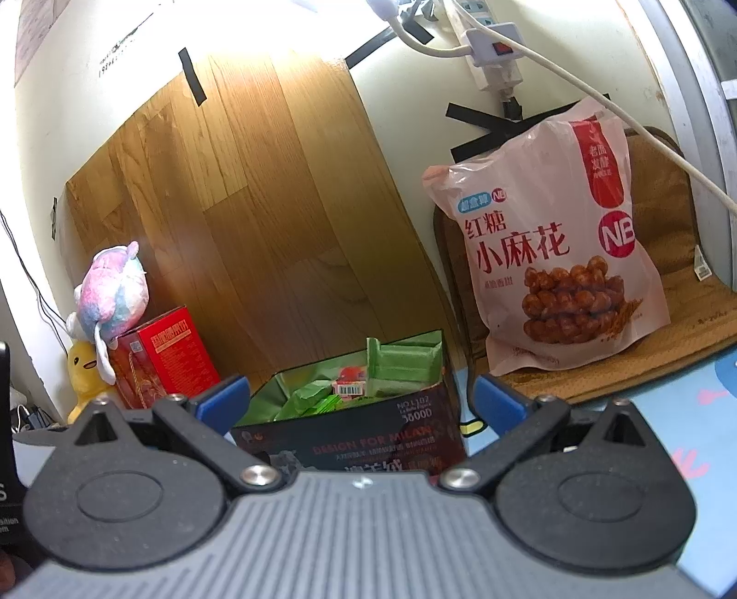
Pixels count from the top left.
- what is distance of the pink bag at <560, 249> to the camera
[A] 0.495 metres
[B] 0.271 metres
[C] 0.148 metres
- B
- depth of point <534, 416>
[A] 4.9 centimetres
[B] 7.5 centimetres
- B
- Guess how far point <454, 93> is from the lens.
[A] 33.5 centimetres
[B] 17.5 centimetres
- A
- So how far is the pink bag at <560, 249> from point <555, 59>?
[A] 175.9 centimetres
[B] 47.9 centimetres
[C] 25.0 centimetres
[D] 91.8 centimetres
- C
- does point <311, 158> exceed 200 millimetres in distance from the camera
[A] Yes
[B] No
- A
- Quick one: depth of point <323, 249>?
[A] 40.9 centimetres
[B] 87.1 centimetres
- A
